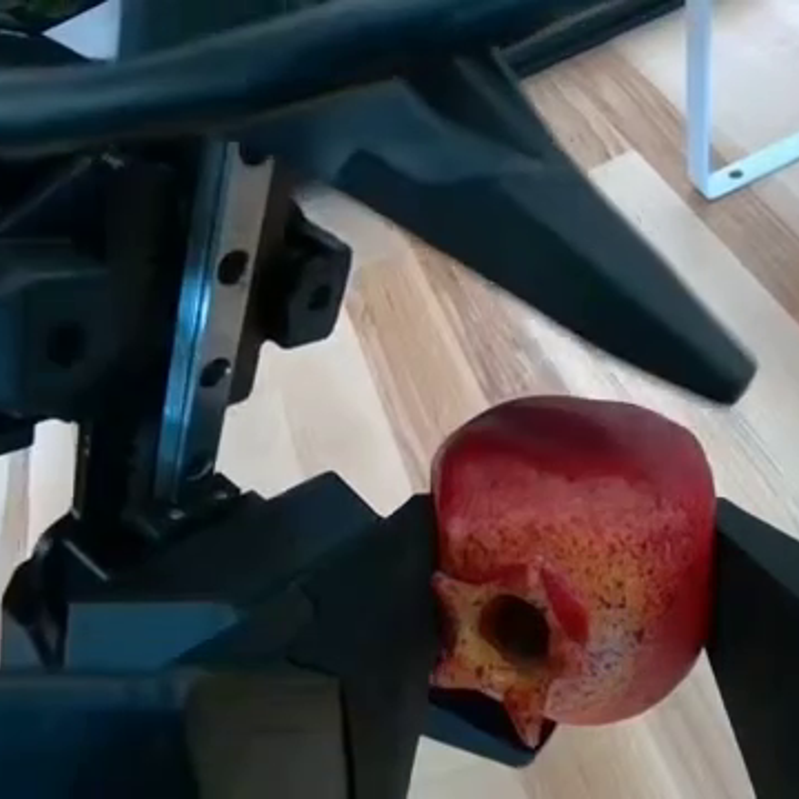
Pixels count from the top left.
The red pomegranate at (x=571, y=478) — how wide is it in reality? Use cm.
About 3.4 centimetres, judging by the image.
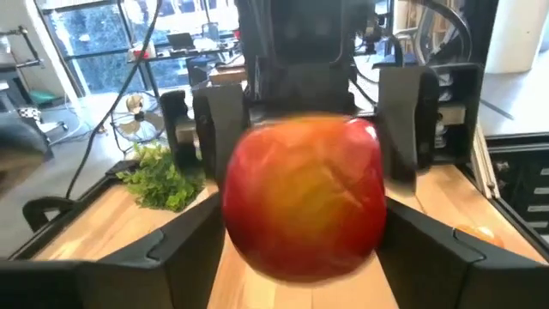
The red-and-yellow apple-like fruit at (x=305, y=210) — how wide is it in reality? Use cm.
About 5.2 centimetres, judging by the image.
